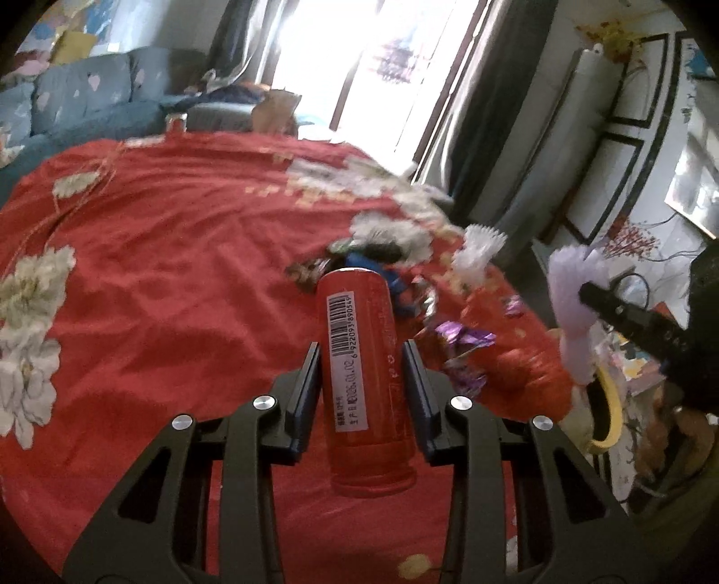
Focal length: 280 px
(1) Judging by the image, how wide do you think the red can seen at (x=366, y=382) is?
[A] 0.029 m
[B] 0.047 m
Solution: A
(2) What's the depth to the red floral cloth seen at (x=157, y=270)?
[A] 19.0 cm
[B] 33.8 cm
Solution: A
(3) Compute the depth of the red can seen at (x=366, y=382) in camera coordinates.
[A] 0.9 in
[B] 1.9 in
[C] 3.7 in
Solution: C
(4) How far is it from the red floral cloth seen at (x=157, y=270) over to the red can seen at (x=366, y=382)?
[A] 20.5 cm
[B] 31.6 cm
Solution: A
